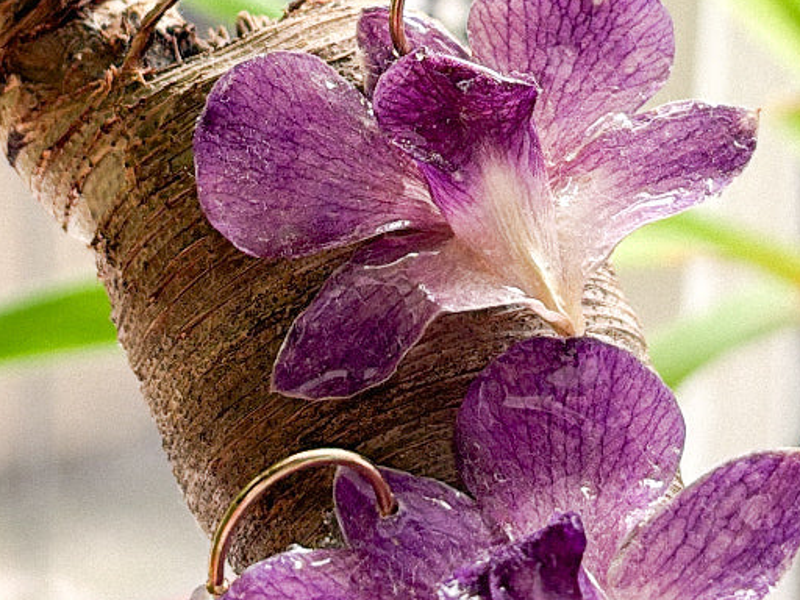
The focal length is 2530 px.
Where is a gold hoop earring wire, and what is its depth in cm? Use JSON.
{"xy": [267, 482], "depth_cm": 20.9}
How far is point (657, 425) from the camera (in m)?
0.23
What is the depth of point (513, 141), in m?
0.23
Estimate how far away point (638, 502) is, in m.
0.23
